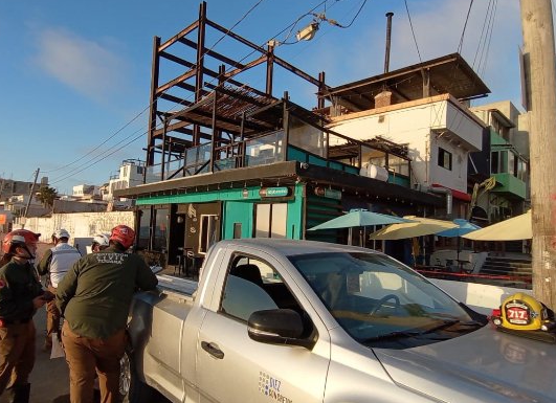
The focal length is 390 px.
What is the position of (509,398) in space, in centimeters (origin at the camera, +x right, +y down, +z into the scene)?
(94, 80, 167)

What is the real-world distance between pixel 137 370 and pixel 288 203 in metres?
7.70

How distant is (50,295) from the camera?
365 cm

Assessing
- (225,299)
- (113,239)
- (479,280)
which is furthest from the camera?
(479,280)

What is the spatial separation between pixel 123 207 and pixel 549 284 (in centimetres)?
3255

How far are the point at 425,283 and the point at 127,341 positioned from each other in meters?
2.81

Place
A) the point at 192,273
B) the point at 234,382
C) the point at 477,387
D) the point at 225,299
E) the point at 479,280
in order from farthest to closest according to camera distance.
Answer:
the point at 192,273
the point at 479,280
the point at 225,299
the point at 234,382
the point at 477,387

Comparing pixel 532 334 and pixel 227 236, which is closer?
pixel 532 334

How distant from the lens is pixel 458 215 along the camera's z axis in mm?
18907

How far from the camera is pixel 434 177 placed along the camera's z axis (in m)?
15.9

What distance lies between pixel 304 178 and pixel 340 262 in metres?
7.43

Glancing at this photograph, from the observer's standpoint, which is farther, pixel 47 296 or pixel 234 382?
pixel 47 296

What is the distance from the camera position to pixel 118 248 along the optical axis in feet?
11.6

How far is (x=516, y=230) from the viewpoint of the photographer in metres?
7.97

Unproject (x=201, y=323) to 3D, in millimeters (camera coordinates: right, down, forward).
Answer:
(-577, 915, 2875)

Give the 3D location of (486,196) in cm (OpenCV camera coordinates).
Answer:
(1144, -29, 2252)

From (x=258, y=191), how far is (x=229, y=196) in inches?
59.6

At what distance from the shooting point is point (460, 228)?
10502 mm

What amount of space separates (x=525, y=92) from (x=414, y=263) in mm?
10365

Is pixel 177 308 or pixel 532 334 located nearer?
pixel 532 334

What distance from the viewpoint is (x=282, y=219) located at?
36.8 feet

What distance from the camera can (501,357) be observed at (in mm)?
2122

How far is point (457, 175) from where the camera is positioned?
18.3 m
